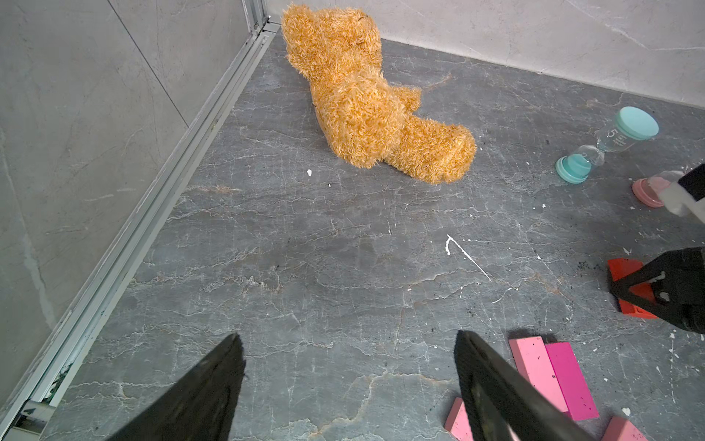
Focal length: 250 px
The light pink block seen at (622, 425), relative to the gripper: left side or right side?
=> Hmm, right.
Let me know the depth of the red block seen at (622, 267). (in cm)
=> It's roughly 28.7cm from the lens.
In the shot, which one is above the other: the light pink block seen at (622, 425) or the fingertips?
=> The fingertips appear above the light pink block seen at (622, 425) in the shot.
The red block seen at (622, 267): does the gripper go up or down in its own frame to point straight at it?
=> Move down.
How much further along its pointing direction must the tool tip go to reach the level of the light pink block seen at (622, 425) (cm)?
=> About 5.7cm.
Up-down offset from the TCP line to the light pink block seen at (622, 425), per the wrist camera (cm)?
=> You need 18.1cm down.
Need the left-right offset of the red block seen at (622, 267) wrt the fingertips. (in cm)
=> Around 31.9cm to the right.
